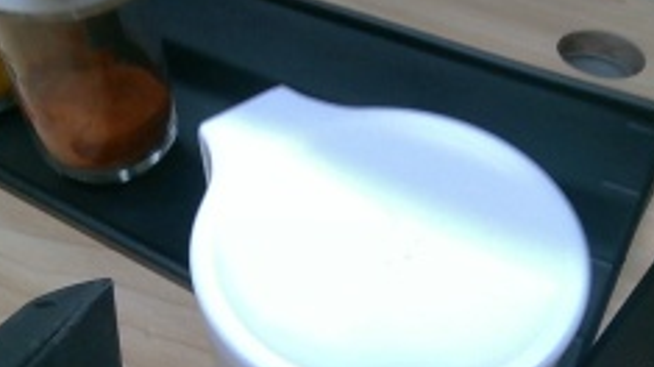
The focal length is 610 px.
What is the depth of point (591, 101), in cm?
29.8
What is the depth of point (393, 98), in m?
0.30
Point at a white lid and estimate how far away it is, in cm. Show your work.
Location: (388, 248)
Endpoints: (199, 296), (574, 325)
Size in the image = sqrt((574 - 199)**2 + (325 - 296)**2) = 376 px
Physical size ~ 5.1 cm
Distance = focal length * physical size / size in the image = 610 * 5.1 / 376 = 8.3 cm
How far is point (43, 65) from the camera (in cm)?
20.8
